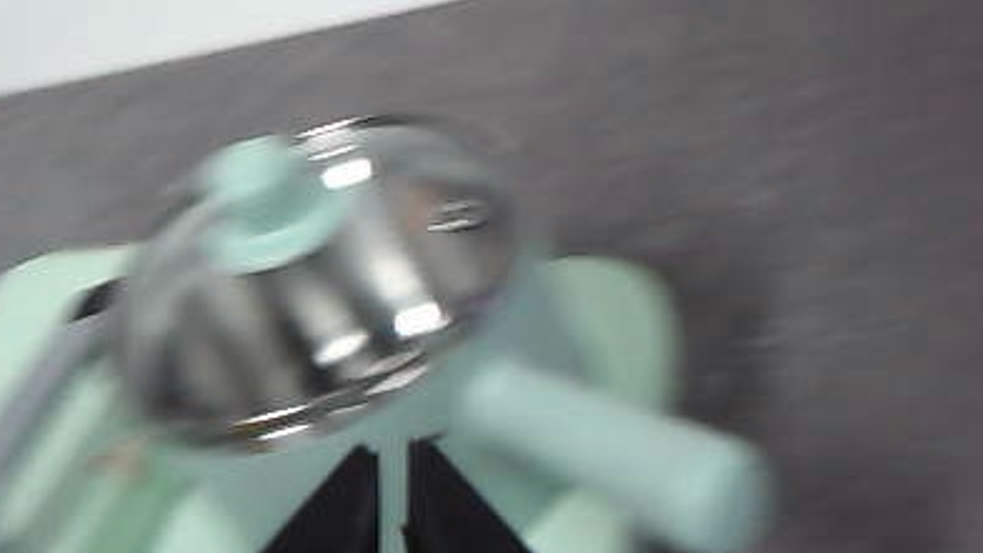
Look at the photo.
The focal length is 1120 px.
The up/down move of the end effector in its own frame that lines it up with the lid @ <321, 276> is 7.8 cm down.
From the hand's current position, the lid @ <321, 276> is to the left.
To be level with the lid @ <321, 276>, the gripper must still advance 22.5 cm.
